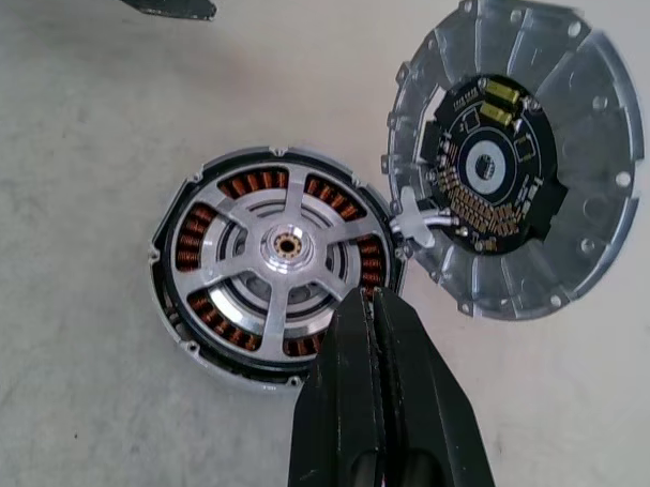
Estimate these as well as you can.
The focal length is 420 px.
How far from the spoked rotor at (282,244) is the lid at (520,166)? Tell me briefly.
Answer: Looks like 7.6 cm.
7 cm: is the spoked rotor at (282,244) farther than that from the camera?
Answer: Yes
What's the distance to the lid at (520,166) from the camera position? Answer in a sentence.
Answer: It's about 10.9 cm away.
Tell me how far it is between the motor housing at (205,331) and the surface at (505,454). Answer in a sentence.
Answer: It's about 11.0 cm.
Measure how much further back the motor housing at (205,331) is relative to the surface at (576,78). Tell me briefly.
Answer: Just about 3.5 cm.
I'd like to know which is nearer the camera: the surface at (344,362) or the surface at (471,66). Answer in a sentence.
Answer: I'd say the surface at (344,362).
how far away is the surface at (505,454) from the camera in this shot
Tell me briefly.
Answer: Around 14.5 cm.
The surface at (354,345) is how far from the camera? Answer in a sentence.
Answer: The camera is 7.6 cm from the surface at (354,345).
